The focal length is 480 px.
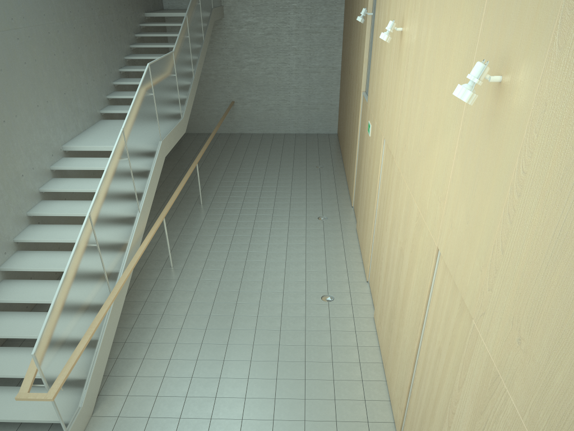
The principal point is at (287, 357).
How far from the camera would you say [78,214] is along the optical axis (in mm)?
6403

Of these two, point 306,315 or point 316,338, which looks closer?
point 316,338

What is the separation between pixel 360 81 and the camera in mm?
8456

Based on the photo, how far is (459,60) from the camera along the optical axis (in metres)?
2.99

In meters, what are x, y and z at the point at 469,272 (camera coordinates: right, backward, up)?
(1.05, -2.75, 0.49)

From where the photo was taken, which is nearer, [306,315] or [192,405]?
[192,405]

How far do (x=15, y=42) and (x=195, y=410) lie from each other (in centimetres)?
536

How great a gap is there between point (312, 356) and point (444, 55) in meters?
3.28

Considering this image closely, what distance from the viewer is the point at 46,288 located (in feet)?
18.9

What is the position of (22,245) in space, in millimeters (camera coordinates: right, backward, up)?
(-3523, -6335, 1497)

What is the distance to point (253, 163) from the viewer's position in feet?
38.8

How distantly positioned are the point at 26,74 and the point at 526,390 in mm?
7381

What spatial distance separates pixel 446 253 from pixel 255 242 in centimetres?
546

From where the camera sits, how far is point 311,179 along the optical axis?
35.7 feet

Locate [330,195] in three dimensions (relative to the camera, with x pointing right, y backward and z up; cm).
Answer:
(92, -1007, 345)

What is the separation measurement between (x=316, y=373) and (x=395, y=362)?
3.27 feet

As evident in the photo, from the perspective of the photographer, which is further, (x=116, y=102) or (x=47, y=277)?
(x=116, y=102)

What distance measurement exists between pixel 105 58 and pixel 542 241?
9.67 metres

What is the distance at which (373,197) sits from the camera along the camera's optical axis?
6.58m

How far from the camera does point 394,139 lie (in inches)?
202

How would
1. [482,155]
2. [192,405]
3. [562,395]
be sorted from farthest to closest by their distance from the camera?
[192,405], [482,155], [562,395]

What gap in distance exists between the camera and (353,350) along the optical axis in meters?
5.82

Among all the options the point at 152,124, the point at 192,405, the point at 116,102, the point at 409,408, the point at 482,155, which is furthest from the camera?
the point at 116,102
